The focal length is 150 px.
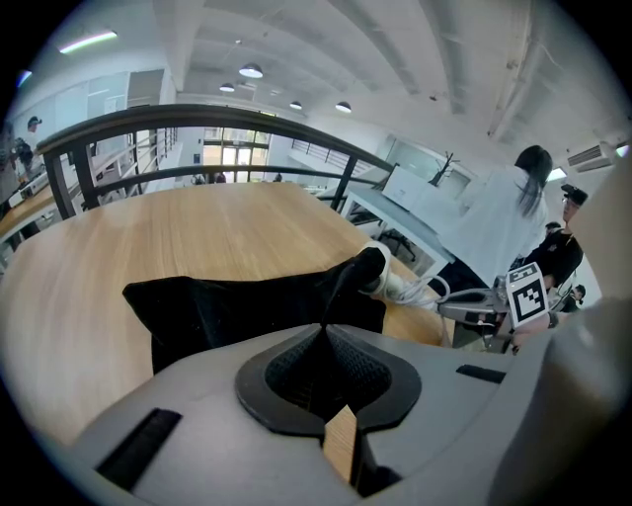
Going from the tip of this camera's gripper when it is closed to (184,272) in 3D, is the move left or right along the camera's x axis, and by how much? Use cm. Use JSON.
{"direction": "left", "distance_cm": 23.0}

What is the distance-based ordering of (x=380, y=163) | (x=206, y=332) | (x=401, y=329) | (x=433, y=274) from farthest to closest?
(x=380, y=163) > (x=433, y=274) > (x=401, y=329) > (x=206, y=332)

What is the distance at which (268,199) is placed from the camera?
461 millimetres

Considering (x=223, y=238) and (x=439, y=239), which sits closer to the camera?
(x=223, y=238)

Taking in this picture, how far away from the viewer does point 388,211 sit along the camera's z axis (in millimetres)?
907

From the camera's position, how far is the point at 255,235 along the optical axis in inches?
12.22

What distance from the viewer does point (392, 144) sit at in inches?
174.36

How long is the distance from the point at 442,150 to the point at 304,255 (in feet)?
18.39

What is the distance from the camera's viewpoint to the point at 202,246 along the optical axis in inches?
9.51

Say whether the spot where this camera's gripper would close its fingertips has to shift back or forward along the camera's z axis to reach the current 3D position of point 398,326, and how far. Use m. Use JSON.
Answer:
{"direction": "forward", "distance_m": 0.135}

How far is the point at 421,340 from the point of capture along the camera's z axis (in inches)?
9.13

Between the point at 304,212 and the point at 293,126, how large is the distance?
0.46 metres

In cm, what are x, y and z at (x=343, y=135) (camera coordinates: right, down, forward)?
(87.3, -450.5, 495.3)

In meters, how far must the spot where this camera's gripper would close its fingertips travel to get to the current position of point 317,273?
0.17

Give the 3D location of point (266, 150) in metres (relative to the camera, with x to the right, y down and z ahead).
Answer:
(-2.299, -4.244, 5.404)

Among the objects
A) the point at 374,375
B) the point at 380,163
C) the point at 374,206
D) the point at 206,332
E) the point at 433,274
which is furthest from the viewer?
the point at 380,163

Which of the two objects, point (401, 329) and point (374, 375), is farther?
point (401, 329)

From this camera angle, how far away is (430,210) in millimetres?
894

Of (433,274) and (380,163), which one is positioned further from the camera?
(380,163)

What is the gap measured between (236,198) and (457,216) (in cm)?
121.9

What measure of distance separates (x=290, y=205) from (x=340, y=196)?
30.91 inches

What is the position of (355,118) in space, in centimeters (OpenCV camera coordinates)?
(125.6, -489.3, 434.0)

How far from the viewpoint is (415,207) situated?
959 millimetres

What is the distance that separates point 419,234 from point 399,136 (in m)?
5.41

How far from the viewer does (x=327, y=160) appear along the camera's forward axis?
5.16 metres

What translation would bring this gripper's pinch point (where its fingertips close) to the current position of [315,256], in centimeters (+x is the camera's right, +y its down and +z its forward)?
(-1.9, -4.2, 21.2)

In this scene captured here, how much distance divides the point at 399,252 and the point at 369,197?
5.064ft
